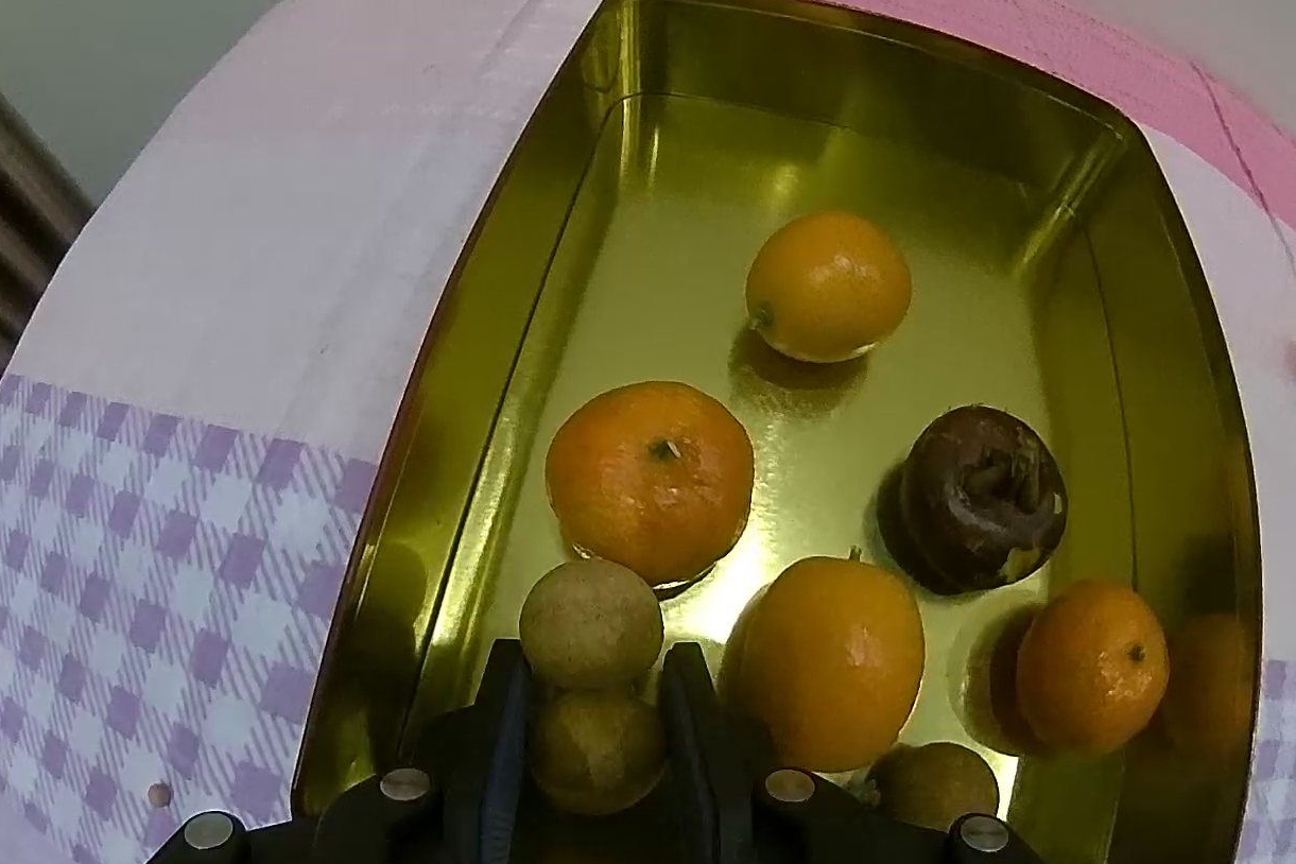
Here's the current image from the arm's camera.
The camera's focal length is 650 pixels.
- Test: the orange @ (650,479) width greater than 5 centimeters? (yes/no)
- No
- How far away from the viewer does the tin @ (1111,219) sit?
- 15.0 centimeters
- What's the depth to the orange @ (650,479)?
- 11.4 centimeters
